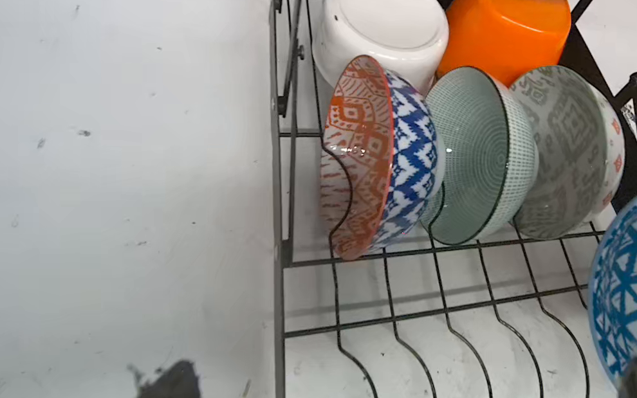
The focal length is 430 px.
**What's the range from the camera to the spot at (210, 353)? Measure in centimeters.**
28.2cm

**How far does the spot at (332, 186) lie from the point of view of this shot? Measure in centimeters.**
31.9cm

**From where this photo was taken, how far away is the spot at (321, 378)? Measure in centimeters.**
28.1cm

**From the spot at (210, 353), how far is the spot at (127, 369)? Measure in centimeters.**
4.1cm

